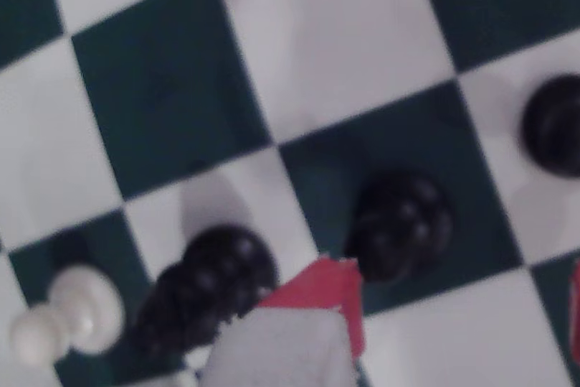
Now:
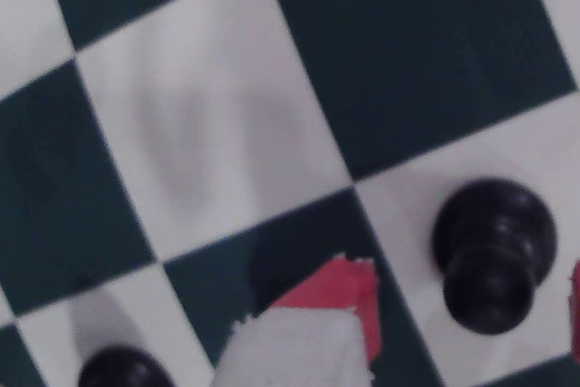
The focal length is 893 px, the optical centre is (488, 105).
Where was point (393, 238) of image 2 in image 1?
[488, 122]
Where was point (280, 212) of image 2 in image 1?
[391, 100]
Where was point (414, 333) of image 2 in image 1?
[498, 207]
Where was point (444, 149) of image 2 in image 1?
[535, 48]
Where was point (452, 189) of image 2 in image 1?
[539, 81]
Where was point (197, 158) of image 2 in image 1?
[321, 52]
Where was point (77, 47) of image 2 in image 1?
out of view
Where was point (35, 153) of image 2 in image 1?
[166, 48]
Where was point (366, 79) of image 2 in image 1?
out of view
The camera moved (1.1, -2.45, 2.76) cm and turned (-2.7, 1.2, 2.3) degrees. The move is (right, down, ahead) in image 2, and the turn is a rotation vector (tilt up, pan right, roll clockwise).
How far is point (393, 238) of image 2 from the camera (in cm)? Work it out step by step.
Same point in image 1: (488, 122)
Lens distortion: small
Corrected for the turn = (488, 122) rotated by (2.7, -1.2, -2.3) degrees = (469, 80)
Disparity in y = 80 − 238 = -158 px
Pixels from centre = 80 − 105 = -25 px
Depth = (focal length × move down − pixels from centre × move ahead) / disparity = (893 × (-2.45) − (-25) × 2.76) / (-158) = (-2187.85 − (-69)) / (-158) = -2118.85 / (-158) = 13.4 cm
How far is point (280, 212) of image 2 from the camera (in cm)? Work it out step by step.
Same point in image 1: (391, 100)
Lens distortion: too large to triangulate
Estimated depth ≈ 13.5 cm
